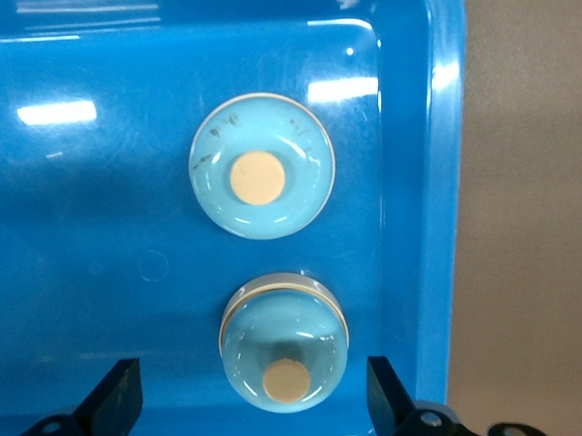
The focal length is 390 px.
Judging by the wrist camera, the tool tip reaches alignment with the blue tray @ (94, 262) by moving up.
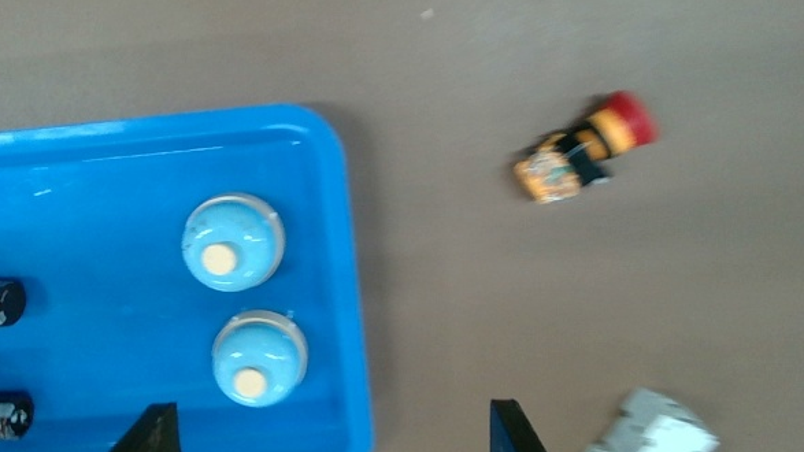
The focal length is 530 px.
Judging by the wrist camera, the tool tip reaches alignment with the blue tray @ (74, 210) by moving up.
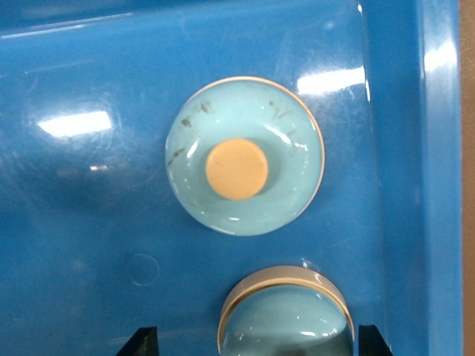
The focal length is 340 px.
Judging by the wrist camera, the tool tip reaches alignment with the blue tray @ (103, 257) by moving up.
